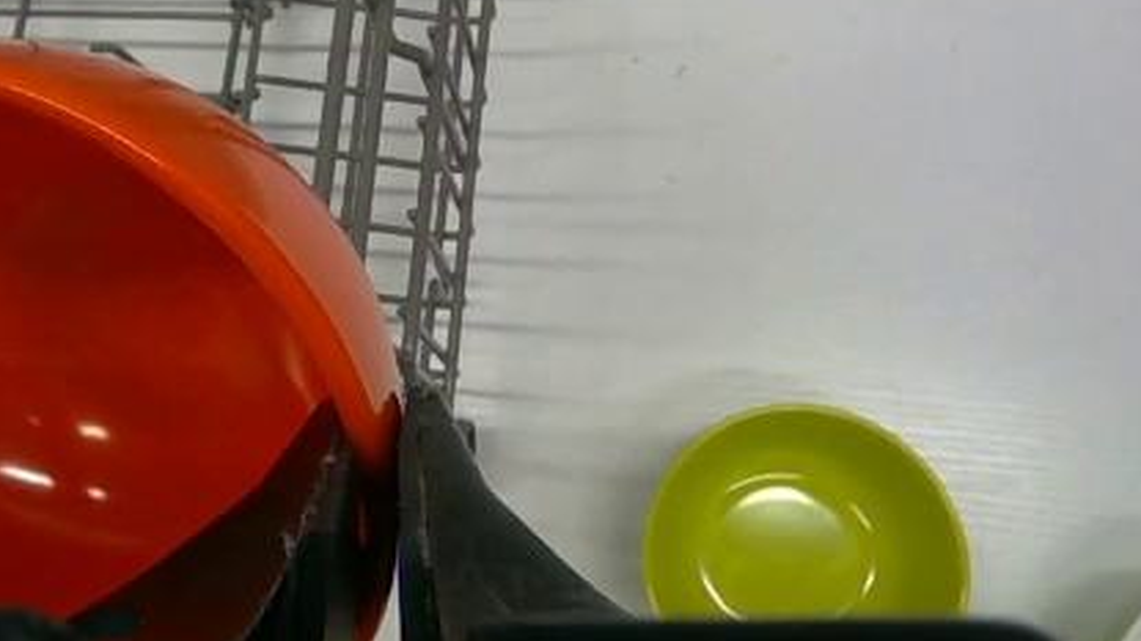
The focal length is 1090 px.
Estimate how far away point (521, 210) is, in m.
0.483
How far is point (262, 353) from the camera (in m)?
0.183
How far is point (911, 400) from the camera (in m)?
0.440
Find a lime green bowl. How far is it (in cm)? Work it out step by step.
Pixel: (798, 513)
Edge pixels: (652, 513), (951, 508)
Size in the image = sqrt((951 - 652)^2 + (513 - 508)^2) = 299 px
Physical size ≈ 10.7 cm
Depth = focal length * physical size / size in the image = 1090 * 10.7 / 299 = 39.0 cm
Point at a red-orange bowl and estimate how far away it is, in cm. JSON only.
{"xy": [158, 301], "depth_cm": 18.2}
